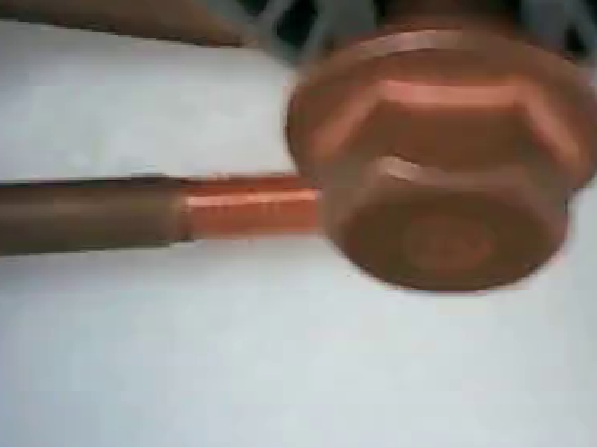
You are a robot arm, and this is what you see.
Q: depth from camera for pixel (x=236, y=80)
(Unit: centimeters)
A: 21.2 centimeters
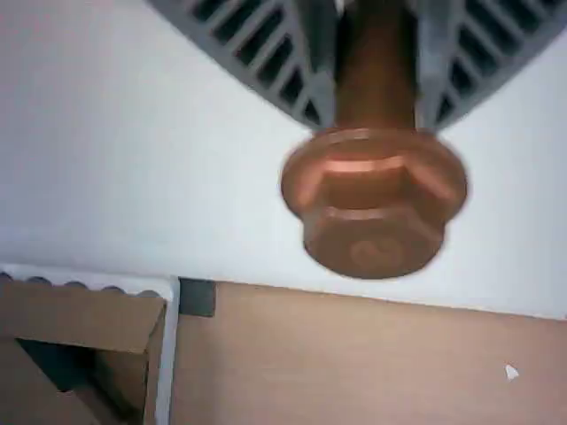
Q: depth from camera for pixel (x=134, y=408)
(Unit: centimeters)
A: 31.2 centimeters
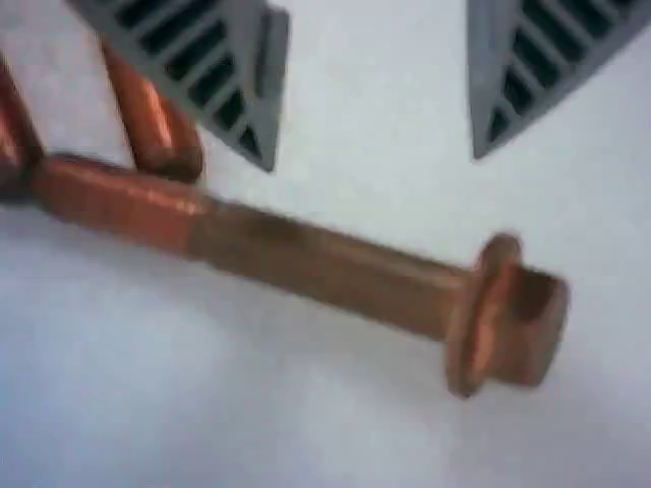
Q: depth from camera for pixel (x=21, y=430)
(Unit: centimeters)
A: 21.1 centimeters
